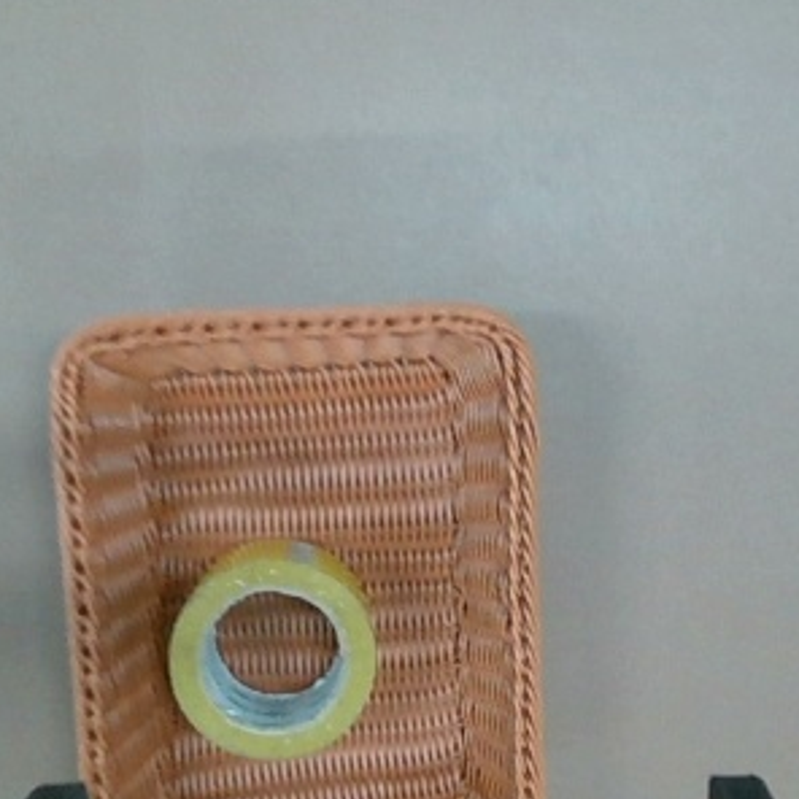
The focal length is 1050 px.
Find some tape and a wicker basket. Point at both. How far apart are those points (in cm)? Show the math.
Tape: pixel (263, 724), depth: about 57.4 cm
Wicker basket: pixel (371, 433), depth: about 59.2 cm
Gap across the image: about 17.0 cm
Depth gap = 59.2 - 57.4 = 1.8 cm
Total distance = sqrt(gap across the image^2 + depth gap^2) = sqrt(17.0^2 + 1.8^2) = 17.1 cm
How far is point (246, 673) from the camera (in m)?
0.605
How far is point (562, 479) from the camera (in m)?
0.607
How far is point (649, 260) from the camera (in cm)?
59.4
